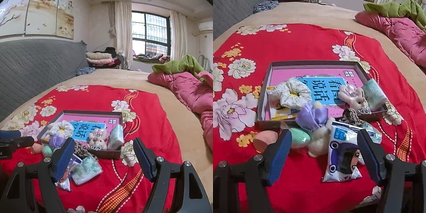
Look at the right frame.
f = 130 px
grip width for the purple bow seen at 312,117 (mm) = 52
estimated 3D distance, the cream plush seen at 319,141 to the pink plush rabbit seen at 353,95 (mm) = 148
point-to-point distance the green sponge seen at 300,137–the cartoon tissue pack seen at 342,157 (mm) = 81
